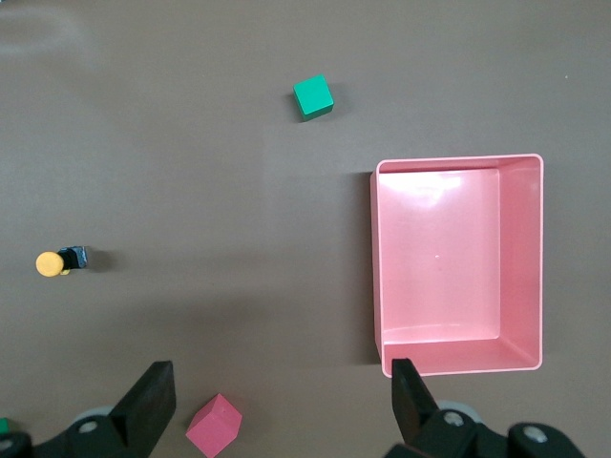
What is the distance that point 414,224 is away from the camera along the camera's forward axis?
0.629 metres

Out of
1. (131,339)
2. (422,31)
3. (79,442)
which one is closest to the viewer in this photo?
(79,442)

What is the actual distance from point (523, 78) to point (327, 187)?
1.221 ft

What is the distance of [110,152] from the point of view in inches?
24.13

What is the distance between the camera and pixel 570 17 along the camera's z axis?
0.600 meters

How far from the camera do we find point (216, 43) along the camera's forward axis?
59.9 cm

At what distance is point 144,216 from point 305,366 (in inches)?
14.92

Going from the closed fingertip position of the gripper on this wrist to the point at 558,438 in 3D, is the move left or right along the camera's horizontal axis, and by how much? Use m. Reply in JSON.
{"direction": "right", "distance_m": 0.074}

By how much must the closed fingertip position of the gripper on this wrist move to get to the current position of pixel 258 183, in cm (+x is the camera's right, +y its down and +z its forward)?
(-7.2, -13.8, 45.7)

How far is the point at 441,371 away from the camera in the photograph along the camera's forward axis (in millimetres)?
556

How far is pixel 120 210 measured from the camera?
24.45 inches

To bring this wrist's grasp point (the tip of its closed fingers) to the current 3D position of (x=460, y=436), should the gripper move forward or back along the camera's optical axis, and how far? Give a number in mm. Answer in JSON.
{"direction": "back", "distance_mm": 68}

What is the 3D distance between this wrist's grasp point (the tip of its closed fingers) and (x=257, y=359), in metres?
0.515

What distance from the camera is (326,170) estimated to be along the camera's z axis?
62.0 cm

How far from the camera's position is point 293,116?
2.007 ft

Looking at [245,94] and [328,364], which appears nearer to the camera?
[245,94]

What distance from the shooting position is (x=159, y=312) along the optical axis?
636 mm

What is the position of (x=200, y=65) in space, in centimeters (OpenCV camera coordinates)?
(-17.5, -27.1, 60.2)

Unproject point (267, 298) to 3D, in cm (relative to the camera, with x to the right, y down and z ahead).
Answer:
(-6.9, 11.7, 63.7)

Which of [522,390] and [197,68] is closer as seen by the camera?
[197,68]

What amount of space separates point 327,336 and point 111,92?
1.802 feet

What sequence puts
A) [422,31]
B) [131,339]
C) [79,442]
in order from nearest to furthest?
1. [79,442]
2. [422,31]
3. [131,339]

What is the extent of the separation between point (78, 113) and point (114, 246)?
0.751 feet

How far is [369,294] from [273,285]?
16.7cm

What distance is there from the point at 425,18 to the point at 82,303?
75.1cm

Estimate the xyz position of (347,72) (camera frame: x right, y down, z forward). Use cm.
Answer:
(6.6, -26.1, 60.5)

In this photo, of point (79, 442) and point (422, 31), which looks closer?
point (79, 442)
